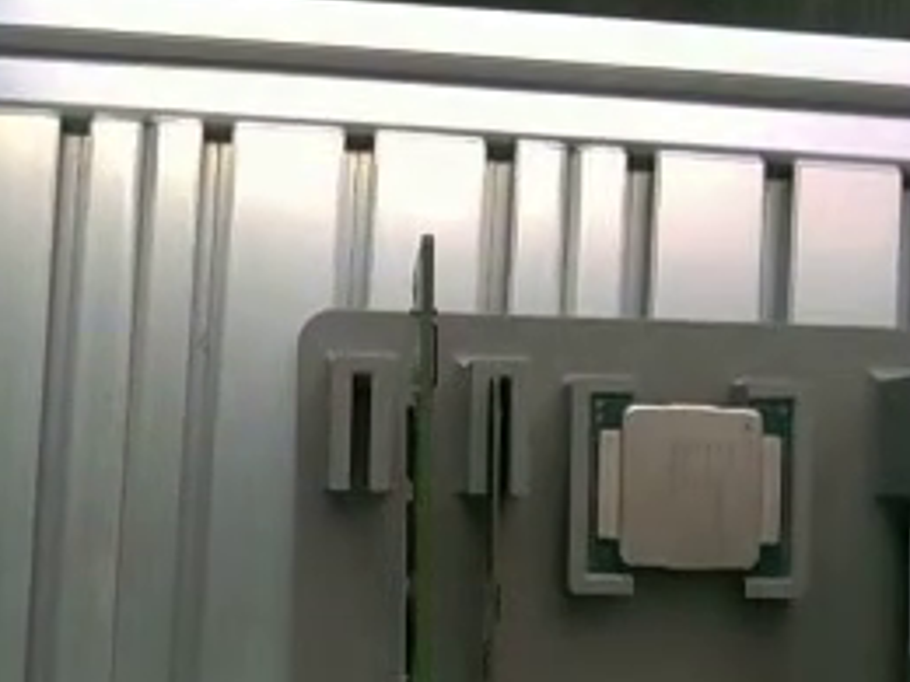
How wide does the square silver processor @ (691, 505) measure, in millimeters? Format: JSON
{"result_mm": 43}

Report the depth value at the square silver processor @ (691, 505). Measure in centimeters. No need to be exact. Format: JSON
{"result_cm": 36}

